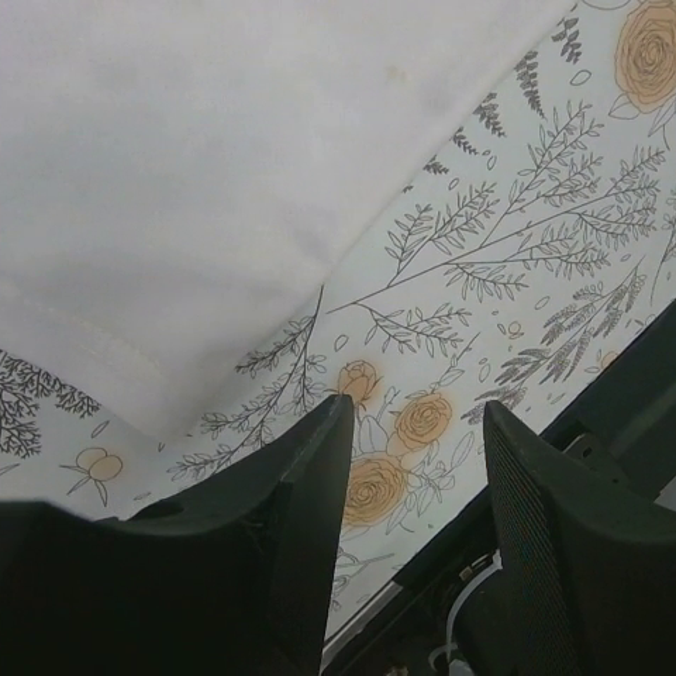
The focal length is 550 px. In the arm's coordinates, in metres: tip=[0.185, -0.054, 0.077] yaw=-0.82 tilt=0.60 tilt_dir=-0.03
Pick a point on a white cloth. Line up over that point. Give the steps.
White cloth: pixel (186, 158)
Where the gripper would land: (336, 319)
Gap right in the image ≈ -0.042 m
Gap up in the image ≈ 0.059 m
Image right, in the arm's axes = (cos(yaw), sin(yaw)) = (cos(-0.82), sin(-0.82)) = (0.682, -0.731)
Image up, in the arm's axes = (-sin(yaw), cos(yaw)) = (0.731, 0.682)
Move = gap right * image right + gap up * image up = -0.042 * (0.682, -0.731) + 0.059 * (0.731, 0.682) = (0.014, 0.071) m
Goal = tip + move = (0.185, -0.054) + (0.014, 0.071) = (0.199, 0.017) m
Length of the move = sqrt(0.014^2 + 0.071^2) = 0.072 m
Lined up already (within 0.02 m)? 0.072 >= 0.02, so no
